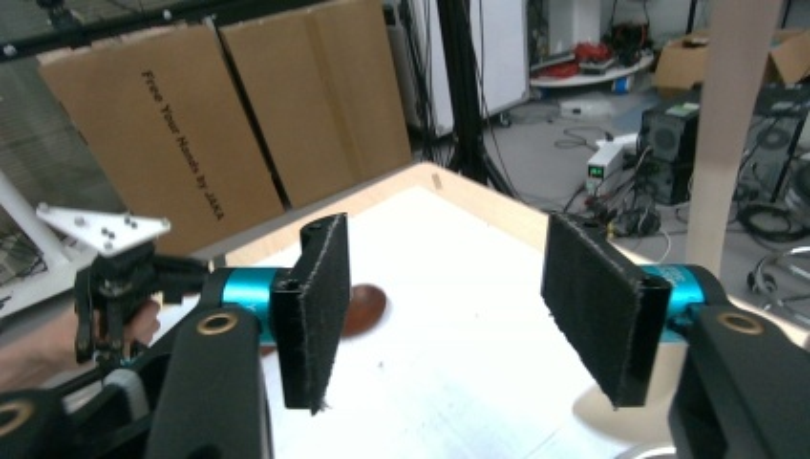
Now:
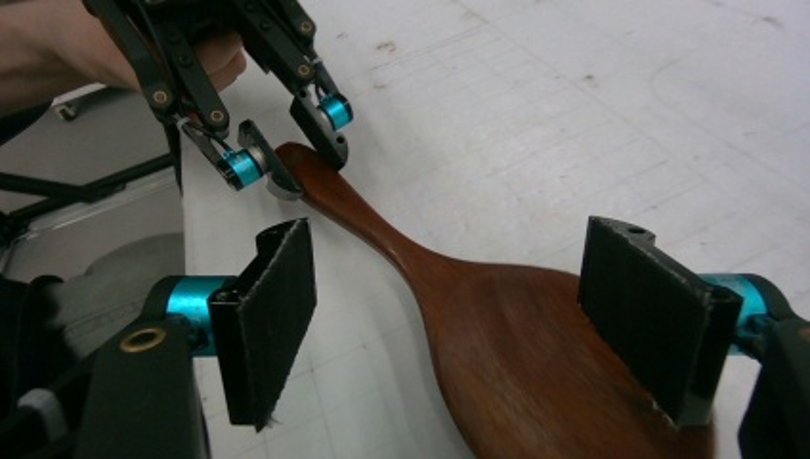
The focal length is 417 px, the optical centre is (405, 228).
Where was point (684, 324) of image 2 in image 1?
on the gripper
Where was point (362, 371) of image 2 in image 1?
out of view
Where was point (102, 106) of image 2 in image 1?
[29, 321]
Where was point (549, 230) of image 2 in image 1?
out of view
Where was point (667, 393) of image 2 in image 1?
on the gripper
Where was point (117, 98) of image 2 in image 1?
[47, 311]
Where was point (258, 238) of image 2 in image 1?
on the gripper
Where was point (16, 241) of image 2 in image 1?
out of view
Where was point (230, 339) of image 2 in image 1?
on the gripper
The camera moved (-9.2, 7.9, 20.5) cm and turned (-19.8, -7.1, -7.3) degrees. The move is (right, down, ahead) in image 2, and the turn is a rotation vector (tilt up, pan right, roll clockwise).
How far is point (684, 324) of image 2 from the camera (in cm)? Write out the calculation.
Match in image 1: it moves with the camera, so can't triangulate
Depth by eye ≈ 7.0 cm
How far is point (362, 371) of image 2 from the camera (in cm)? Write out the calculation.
Match in image 1: out of view, so can't triangulate
Depth by eye ≈ 16.7 cm
